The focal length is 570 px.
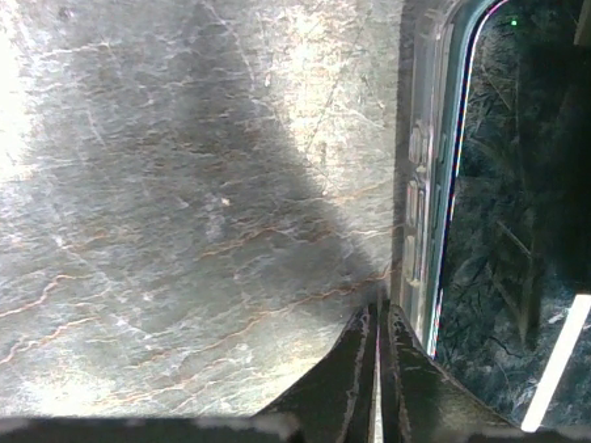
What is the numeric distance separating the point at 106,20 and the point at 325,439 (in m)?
0.08

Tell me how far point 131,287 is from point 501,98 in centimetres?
9.0

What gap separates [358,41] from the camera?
11.8 centimetres

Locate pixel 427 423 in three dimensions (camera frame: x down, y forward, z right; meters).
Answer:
(0.027, 0.072, 0.017)

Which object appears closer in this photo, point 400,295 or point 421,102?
point 421,102

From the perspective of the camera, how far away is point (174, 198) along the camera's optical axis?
12.4 centimetres

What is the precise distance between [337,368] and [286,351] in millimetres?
53

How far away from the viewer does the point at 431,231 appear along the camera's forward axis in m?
0.13

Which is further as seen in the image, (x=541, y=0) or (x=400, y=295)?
(x=400, y=295)

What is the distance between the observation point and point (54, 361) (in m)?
0.14

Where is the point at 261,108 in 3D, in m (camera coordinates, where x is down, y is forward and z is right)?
(-0.023, 0.120, -0.007)

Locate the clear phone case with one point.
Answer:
(419, 168)

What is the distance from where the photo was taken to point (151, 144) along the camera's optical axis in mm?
119

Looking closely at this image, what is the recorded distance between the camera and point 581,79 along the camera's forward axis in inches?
4.53

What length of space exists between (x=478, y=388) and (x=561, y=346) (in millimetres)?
26

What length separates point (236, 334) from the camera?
0.469ft

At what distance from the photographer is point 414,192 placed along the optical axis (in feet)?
0.43
